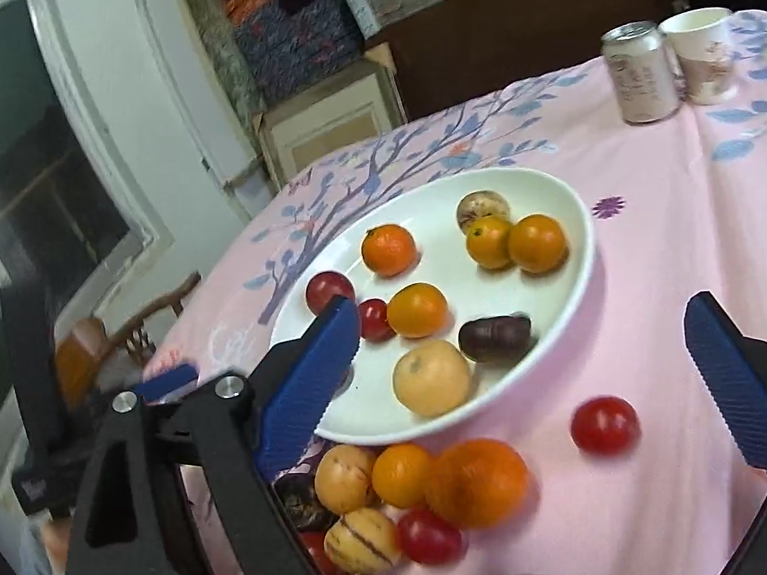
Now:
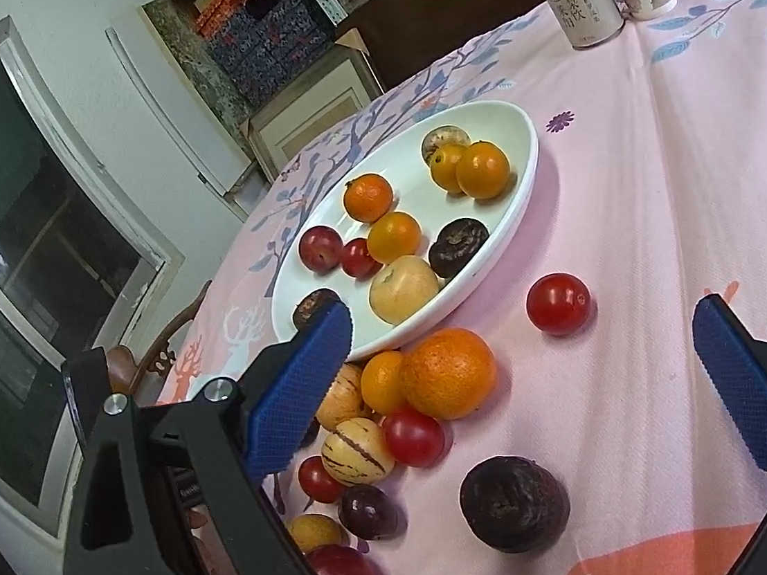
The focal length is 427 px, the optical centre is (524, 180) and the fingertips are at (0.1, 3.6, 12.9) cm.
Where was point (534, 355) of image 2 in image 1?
[569, 471]
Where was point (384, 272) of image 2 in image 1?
[407, 353]
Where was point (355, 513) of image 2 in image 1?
out of view
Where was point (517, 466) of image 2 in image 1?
out of view
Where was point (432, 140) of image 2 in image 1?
[471, 205]
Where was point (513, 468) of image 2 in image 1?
out of view
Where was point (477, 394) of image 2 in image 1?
[505, 508]
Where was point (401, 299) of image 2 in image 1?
[430, 392]
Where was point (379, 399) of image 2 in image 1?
[392, 491]
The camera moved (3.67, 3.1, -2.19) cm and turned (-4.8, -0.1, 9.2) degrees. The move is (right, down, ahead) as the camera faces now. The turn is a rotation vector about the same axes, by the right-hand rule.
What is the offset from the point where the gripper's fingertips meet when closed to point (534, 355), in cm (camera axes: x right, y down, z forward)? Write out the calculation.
In image 1: (569, 471)
Lens distortion: too large to triangulate
Estimated depth ≈ 19.8 cm
Right of the camera ≈ 0.5 cm
Down from the camera ≈ 8.6 cm
Offset = (right, down, depth) - fingertips = (0.5, 8.6, 19.8) - (0.1, 3.6, 12.9) = (0.4, 5.0, 6.9) cm
Between the fingers? no
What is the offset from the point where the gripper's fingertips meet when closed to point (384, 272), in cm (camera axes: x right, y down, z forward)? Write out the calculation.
In image 1: (407, 353)
Lens distortion: too large to triangulate
Estimated depth ≈ 23.9 cm
Right of the camera ≈ -8.3 cm
Down from the camera ≈ 5.4 cm
Offset = (right, down, depth) - fingertips = (-8.3, 5.4, 23.9) - (0.1, 3.6, 12.9) = (-8.4, 1.8, 11.0) cm
Between the fingers? no
